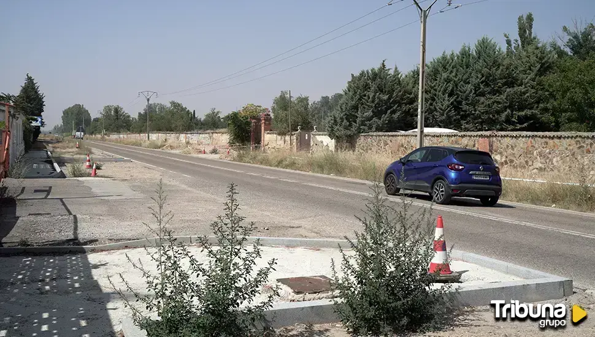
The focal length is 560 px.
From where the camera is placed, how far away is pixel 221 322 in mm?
4297

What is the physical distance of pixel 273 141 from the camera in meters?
49.5

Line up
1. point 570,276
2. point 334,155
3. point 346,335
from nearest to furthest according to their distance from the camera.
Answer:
point 346,335
point 570,276
point 334,155

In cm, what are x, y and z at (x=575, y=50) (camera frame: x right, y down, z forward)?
(2480, -1055, 4991)

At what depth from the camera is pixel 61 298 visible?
5980mm

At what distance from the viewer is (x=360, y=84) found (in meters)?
41.7

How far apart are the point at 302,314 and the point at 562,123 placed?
127 ft

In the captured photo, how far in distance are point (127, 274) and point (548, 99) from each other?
128 ft

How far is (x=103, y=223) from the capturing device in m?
11.3

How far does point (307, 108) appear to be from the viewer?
2778 inches

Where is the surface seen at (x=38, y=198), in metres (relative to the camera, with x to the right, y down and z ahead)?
(-6.97, 0.80, 15.02)

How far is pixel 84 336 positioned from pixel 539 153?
941 inches

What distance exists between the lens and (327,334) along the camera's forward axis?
5.06 meters

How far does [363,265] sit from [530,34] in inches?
2306

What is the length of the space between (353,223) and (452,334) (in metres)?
6.80

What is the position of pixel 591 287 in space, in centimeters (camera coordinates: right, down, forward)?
(359, 145, 684)

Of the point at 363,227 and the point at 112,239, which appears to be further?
the point at 363,227

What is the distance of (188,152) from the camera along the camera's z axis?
57625 millimetres

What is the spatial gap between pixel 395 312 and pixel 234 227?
64.3 inches

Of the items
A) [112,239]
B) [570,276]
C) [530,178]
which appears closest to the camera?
[570,276]

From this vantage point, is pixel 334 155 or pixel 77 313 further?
pixel 334 155

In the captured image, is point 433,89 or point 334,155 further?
point 433,89

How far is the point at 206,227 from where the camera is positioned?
11.0m
